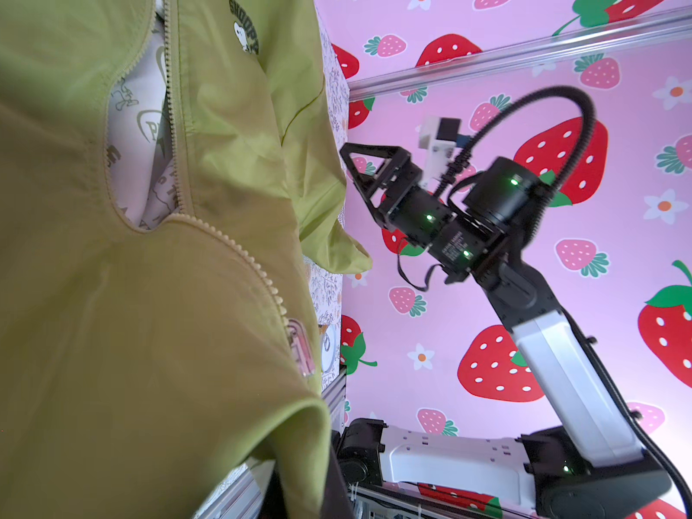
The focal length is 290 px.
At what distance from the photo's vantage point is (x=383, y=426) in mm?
481

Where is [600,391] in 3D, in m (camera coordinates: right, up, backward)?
(0.256, -0.127, -0.330)

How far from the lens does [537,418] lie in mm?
670

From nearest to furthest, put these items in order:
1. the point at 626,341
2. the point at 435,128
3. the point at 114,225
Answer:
the point at 114,225
the point at 435,128
the point at 626,341

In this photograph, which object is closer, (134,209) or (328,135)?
(134,209)

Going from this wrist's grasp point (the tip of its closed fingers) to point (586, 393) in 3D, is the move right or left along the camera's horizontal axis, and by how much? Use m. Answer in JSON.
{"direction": "right", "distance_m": 0.258}

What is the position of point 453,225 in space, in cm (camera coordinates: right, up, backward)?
(11.6, 3.3, -34.2)

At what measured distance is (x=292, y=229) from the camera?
225 millimetres

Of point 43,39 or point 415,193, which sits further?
point 415,193

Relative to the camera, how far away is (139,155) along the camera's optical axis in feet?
0.57

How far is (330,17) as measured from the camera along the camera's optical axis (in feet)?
1.99

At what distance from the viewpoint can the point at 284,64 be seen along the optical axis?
29.9cm

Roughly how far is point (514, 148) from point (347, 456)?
0.69m

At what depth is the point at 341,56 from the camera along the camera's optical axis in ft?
2.33

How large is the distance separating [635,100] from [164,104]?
0.86 metres

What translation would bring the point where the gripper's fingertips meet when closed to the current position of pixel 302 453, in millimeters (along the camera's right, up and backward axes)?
(3, 8, 19)

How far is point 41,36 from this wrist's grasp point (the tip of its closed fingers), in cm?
18.5

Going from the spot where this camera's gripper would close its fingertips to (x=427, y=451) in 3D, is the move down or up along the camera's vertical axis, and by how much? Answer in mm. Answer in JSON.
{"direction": "down", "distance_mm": 206}

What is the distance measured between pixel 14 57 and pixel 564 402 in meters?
0.48

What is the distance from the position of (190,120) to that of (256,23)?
0.15 m

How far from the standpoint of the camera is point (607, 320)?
65.2cm

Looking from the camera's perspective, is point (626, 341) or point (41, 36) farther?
point (626, 341)

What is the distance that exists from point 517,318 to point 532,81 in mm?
623

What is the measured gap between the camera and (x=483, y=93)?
0.75 metres

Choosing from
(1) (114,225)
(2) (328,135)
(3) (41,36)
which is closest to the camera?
(3) (41,36)

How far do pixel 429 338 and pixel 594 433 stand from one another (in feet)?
1.33

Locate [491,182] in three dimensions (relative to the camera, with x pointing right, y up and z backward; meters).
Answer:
(0.144, 0.072, -0.321)
